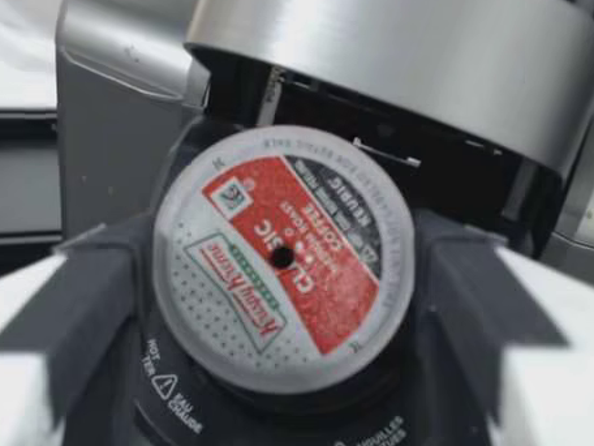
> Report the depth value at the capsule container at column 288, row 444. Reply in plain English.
Around 19.9 cm.
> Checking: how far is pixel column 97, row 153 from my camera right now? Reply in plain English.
It's 29.5 cm away.
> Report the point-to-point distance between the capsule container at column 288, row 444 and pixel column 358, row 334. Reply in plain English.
Estimated: 9.1 cm.
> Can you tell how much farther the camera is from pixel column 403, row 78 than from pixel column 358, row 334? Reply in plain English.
Around 4.3 cm, I think.
